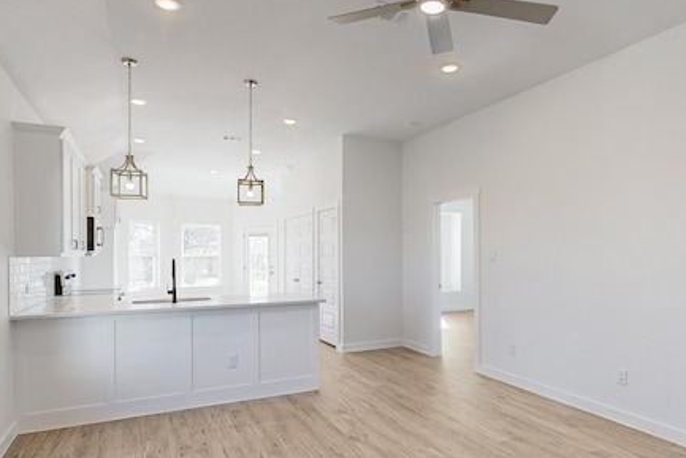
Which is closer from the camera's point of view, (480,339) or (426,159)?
(480,339)

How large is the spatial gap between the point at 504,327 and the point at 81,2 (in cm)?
446

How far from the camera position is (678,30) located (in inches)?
125

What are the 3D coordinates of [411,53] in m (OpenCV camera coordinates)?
(0.55, -1.40, 3.64)

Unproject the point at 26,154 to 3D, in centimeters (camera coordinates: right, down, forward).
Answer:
(-241, -56, 357)

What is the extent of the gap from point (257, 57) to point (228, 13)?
26.6 inches

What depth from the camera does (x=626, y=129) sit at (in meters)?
3.53

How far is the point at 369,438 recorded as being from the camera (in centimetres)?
326

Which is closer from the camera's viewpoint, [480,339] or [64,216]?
[64,216]

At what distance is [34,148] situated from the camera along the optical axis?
11.8 feet

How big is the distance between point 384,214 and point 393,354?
6.36ft

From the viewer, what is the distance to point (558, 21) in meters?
3.13

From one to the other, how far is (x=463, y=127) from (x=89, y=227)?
4.41 m

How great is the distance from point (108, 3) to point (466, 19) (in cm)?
232

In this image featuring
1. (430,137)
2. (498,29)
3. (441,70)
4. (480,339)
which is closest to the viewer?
(498,29)

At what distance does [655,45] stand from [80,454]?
5.09 metres

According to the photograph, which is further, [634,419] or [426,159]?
[426,159]

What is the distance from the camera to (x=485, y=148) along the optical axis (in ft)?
16.4

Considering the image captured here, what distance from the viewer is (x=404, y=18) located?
252 cm

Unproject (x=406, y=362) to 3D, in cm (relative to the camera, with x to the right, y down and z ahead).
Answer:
(80, 166, 544)

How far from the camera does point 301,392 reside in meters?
4.35

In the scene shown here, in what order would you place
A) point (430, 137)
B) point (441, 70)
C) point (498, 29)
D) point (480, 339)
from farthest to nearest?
point (430, 137), point (480, 339), point (441, 70), point (498, 29)

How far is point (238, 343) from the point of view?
164 inches
